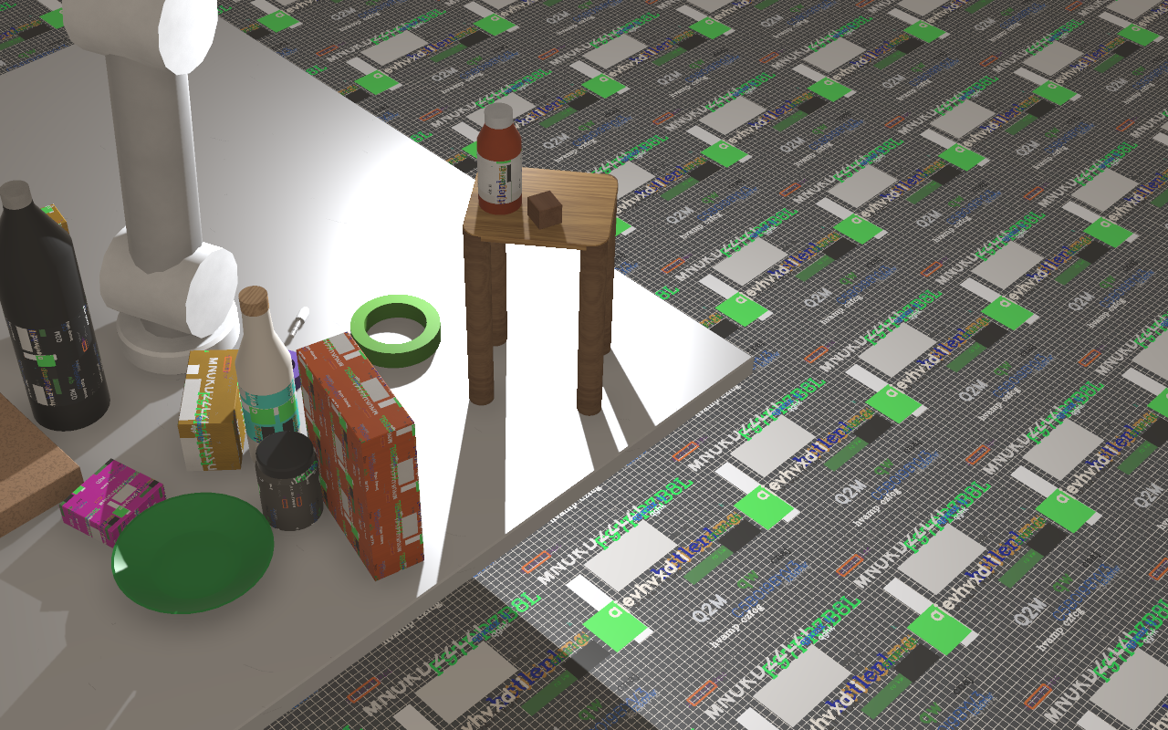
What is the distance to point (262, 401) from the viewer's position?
176.6 centimetres

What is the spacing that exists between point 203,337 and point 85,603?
0.372 metres

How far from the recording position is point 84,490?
1770 mm

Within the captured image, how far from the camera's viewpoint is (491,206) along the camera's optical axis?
177.4 cm

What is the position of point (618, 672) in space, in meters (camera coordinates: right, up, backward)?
(0.051, -0.463, -2.467)

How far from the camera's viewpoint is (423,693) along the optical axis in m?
2.433

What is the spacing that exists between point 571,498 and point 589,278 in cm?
25.3

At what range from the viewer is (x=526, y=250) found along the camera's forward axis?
2.136 meters

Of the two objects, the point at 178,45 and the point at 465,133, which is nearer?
the point at 178,45

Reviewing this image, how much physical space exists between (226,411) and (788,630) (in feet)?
3.540

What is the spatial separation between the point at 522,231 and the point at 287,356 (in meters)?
0.285

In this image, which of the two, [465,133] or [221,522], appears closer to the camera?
[221,522]

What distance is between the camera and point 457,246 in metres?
2.138

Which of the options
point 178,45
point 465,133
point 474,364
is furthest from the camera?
point 465,133

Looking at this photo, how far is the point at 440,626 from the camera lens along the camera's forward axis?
252.4 centimetres

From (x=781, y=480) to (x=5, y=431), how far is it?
1.360 m

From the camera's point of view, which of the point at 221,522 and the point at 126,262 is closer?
the point at 221,522

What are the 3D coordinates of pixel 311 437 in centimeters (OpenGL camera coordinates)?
(-29.0, -7.7, -175.0)

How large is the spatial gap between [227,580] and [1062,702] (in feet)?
4.383

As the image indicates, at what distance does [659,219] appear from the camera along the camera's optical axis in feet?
10.786

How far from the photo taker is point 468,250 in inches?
69.58

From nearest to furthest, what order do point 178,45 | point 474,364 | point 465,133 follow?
point 178,45 → point 474,364 → point 465,133

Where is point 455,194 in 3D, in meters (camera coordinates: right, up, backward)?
(-0.173, 0.230, -2.221)
